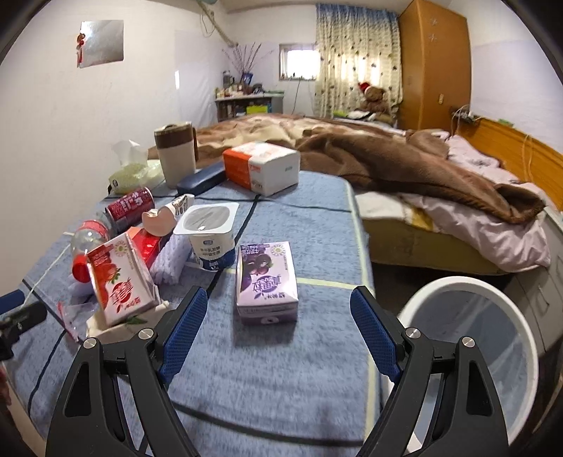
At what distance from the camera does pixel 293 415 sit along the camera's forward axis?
0.375ft

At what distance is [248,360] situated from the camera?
0.505ft

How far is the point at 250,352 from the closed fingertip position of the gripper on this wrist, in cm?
7.3

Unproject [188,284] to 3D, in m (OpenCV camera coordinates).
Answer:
(-0.095, 0.056, 0.219)

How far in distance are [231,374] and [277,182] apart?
12.30 inches

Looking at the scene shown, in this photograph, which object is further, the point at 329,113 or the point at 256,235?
the point at 329,113

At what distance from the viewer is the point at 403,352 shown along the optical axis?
6.2cm

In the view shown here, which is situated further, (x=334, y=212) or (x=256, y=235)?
(x=334, y=212)

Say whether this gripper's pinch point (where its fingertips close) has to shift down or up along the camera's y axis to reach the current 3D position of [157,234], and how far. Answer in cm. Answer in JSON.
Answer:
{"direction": "up", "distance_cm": 3.5}

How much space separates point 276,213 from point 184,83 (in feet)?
6.838

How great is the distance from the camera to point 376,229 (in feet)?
1.846

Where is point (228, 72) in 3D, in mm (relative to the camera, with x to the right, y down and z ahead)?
(-596, -2006, 2117)

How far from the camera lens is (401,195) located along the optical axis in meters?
0.585

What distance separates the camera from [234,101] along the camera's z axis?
7.229ft

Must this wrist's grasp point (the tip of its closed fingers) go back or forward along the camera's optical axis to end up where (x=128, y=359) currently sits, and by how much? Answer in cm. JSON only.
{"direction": "back", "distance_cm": 7.6}

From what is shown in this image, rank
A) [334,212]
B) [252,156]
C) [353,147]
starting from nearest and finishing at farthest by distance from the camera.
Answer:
[334,212]
[252,156]
[353,147]

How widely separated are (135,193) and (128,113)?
141.5 cm

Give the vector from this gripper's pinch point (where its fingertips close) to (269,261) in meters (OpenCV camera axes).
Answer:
(-0.007, -0.012, 0.067)

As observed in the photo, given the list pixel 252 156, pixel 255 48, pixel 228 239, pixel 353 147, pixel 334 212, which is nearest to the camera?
pixel 228 239

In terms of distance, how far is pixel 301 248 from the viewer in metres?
0.263

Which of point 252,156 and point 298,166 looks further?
point 298,166

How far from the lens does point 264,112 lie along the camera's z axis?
2146 mm

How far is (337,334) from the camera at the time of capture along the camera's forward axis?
0.555 ft

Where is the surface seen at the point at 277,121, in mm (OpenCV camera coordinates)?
(10, -786, 1379)

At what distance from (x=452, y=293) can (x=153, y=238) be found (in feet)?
1.257

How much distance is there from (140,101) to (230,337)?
1803 mm

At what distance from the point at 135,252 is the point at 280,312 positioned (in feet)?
0.436
